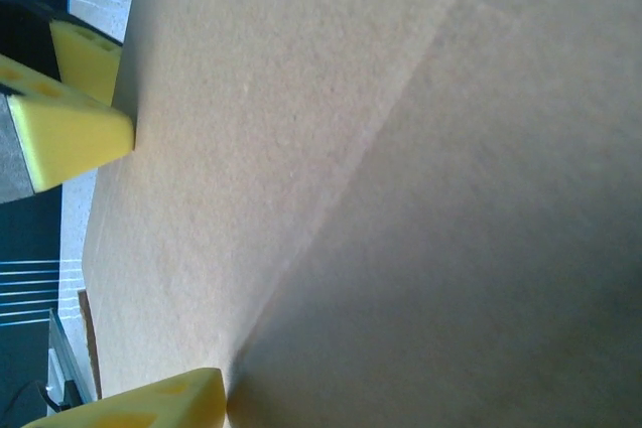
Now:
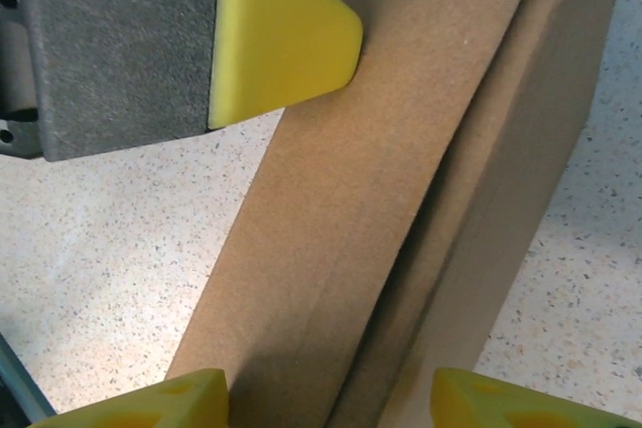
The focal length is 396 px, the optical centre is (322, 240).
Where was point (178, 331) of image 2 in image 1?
[156, 370]
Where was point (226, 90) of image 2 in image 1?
moved
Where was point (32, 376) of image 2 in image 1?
hidden
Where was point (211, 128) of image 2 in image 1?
moved
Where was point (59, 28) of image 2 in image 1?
out of view
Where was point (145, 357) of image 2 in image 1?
hidden
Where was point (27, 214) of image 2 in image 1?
[80, 271]
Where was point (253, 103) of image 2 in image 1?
moved
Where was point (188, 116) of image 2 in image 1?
moved
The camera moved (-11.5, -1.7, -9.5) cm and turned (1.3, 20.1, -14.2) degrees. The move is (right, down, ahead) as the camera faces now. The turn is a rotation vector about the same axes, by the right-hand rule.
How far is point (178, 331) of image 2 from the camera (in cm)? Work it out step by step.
Match in image 1: (156, 370)
Lens distortion: small
Corrected for the turn = (156, 370) rotated by (-1.3, -20.1, 14.2) degrees = (-87, 340)
Disparity in x = -87 - 178 = -265 px
Pixels from centre = -87 - 322 = -409 px
Depth = (focal length · move right - pixels from centre · move ahead) / disparity = (396 · (-11.5) - (-409) · (-9.5)) / (-265) = (-4554 - 3885.5) / (-265) = -8439.5 / (-265) = 31.8 cm
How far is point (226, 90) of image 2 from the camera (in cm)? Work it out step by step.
Match in image 1: it moved, so can't triangulate
Depth by eye ≈ 7.3 cm
